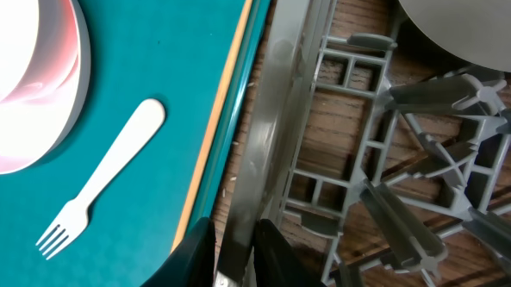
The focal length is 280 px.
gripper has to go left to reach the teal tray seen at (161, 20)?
Yep
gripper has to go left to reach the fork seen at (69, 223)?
Yep
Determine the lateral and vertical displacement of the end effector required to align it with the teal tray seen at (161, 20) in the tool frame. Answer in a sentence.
To line the gripper up with the teal tray seen at (161, 20) in its own frame, it should move 5.2 cm left and 6.0 cm up.
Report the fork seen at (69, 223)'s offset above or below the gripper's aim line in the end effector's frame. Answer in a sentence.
For the arm to point straight at the fork seen at (69, 223), its up/down shift in the end effector's frame is 9.2 cm down.
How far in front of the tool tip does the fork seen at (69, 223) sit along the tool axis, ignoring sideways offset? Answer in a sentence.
To be level with the fork seen at (69, 223), the gripper must still advance 10.2 cm.
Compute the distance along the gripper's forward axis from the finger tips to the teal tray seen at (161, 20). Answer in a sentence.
The approach depth from the fingertips to the teal tray seen at (161, 20) is about 14.2 cm.
